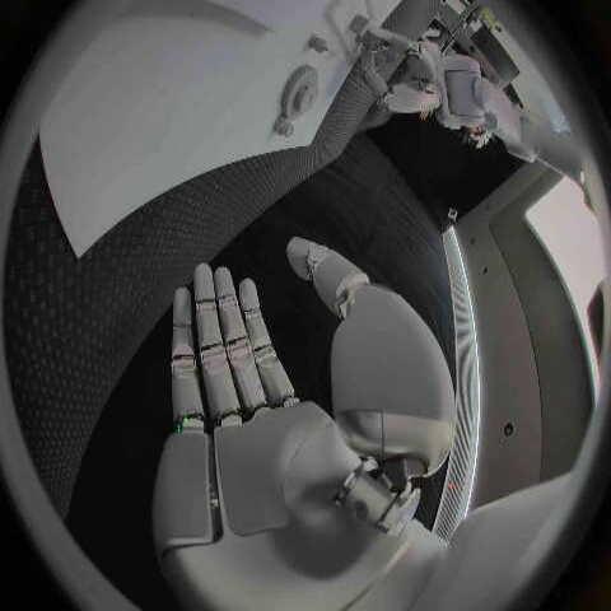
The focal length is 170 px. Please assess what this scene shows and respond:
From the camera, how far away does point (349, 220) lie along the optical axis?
48.14 inches

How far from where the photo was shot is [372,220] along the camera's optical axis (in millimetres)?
1353

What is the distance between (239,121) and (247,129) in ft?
0.056

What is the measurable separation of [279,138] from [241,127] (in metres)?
0.090

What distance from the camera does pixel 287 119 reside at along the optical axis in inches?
6.34

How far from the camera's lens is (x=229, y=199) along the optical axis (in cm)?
20.1

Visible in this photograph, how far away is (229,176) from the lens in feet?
0.555

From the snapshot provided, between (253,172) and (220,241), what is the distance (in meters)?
0.101

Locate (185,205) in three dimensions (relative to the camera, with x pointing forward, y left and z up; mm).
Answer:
(134, 113, 77)

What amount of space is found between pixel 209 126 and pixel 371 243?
53.20 inches

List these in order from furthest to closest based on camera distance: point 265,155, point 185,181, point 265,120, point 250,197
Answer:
point 250,197, point 265,155, point 265,120, point 185,181

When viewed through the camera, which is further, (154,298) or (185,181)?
(154,298)

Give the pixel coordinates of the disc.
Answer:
[301, 93]

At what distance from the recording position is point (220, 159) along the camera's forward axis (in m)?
0.136

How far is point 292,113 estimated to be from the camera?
0.157 meters

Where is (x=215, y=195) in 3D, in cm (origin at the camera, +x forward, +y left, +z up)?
(17.0, 9.9, 10.2)

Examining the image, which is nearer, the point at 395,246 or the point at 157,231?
the point at 157,231

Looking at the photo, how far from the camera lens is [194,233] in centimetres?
17.3
